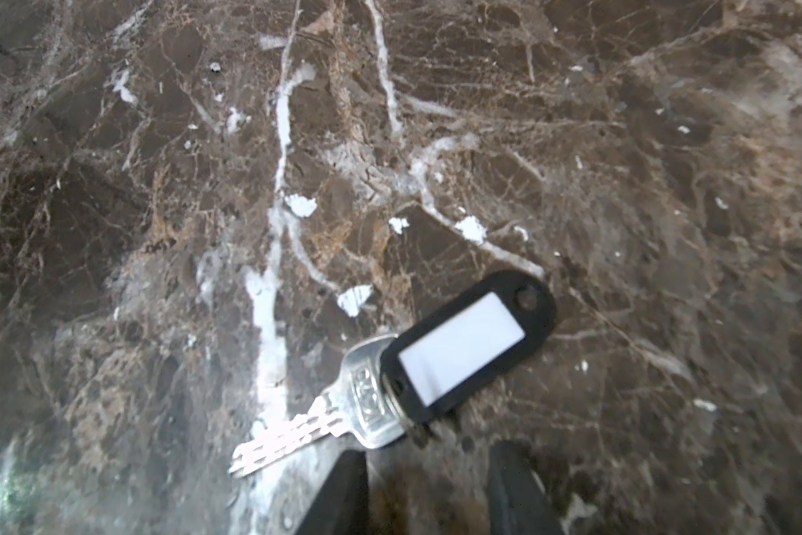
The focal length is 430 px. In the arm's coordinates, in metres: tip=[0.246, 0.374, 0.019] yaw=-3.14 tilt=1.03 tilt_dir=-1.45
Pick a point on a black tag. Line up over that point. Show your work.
Black tag: at (468, 353)
Spot straight below the gripper: (429, 472)
Offset right in the picture ≈ 0.011 m
Offset up in the picture ≈ 0.024 m
Picture right, in the arm's axes = (cos(yaw), sin(yaw)) = (cos(-3.14), sin(-3.14)) = (-1.000, -0.002)
Picture up, in the arm's axes = (-sin(yaw), cos(yaw)) = (0.002, -1.000)
Move = offset right × picture right + offset up × picture up = 0.011 × (-1.000, -0.002) + 0.024 × (0.002, -1.000) = (-0.011, -0.024) m
Target = tip + move = (0.246, 0.374) + (-0.011, -0.024) = (0.235, 0.350) m
Distance to move = √((-0.011)² + (-0.024)²) = 0.026 m
Already lined up (within 0.02 m)? 0.026 ≥ 0.02, so no
